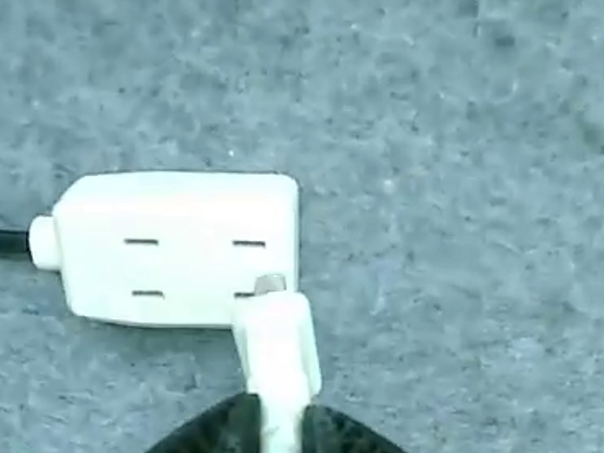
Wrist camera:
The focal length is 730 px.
- camera-nearest of pixel (199, 375) and pixel (126, 204): pixel (126, 204)
- closer one (pixel (347, 447), the white two-prong plug at (277, 347)): pixel (347, 447)
- depth reading for pixel (420, 21) (inches): 5.9
